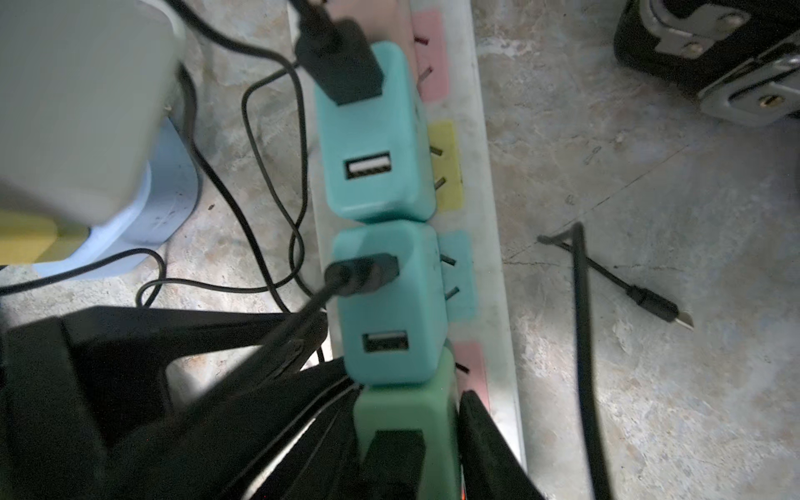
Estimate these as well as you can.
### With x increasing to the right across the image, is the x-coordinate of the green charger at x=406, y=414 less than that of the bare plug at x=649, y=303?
yes

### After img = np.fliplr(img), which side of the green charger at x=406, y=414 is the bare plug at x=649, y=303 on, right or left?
left

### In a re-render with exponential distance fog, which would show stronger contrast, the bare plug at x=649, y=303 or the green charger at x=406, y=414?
the green charger

